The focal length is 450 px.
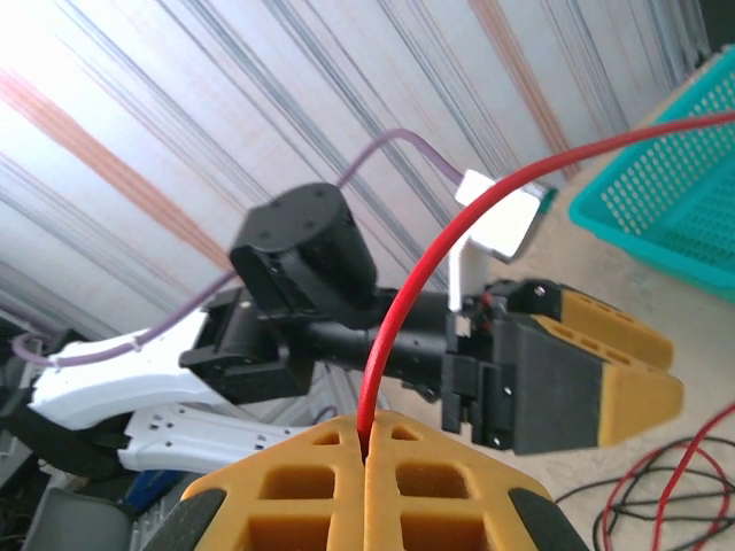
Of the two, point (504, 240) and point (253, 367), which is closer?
point (504, 240)

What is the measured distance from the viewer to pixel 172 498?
85.9cm

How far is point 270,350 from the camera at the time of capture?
28.8cm

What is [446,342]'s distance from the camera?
22.3 cm

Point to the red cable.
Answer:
[396,311]

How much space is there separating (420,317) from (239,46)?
483mm

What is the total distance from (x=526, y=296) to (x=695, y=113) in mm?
446

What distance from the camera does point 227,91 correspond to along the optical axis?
587 mm

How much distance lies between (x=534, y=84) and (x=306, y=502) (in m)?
0.766

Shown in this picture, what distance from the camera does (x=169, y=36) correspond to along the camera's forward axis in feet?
1.778

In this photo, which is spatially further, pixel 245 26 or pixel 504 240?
pixel 245 26

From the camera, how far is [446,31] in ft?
2.061

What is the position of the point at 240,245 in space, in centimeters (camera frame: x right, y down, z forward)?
(-6.5, -1.5, 23.7)

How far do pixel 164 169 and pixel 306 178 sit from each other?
19.3cm

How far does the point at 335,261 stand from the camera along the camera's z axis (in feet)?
0.761

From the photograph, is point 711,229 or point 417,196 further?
point 417,196

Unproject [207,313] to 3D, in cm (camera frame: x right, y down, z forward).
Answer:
(-11.6, 3.0, 33.2)

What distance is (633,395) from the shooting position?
177mm
